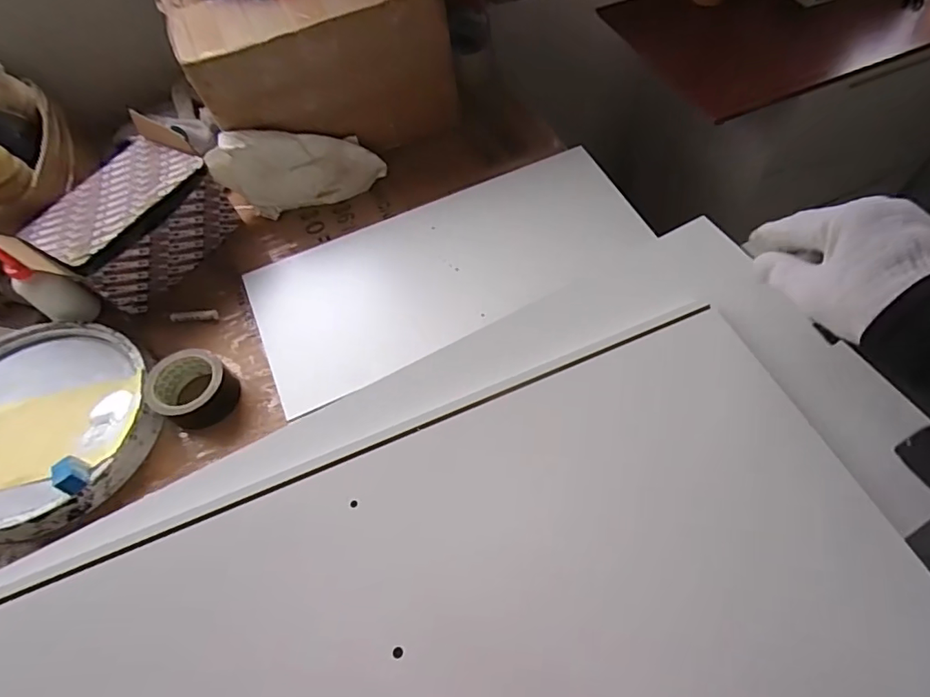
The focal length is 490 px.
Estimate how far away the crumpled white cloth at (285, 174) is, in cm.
81.1
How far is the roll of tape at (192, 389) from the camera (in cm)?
66.3
